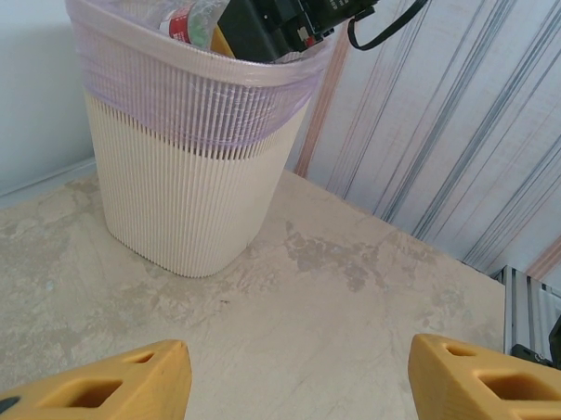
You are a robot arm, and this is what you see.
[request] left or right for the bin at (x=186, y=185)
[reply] Left, as far as I can tell.
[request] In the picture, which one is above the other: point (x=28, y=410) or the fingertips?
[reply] In the picture, the fingertips are above point (x=28, y=410).
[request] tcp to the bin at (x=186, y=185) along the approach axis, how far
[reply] About 29.0 cm along the axis.
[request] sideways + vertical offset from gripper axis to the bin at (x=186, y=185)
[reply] Shift 11.6 cm left and 6.3 cm down.
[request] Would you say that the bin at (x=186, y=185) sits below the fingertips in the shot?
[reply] No.
